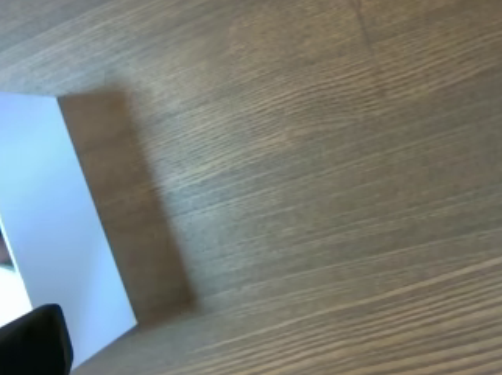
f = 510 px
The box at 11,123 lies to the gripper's left.
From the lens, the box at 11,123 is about 338 mm away.
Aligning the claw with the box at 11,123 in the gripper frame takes 212 mm to the left and 55 mm down.
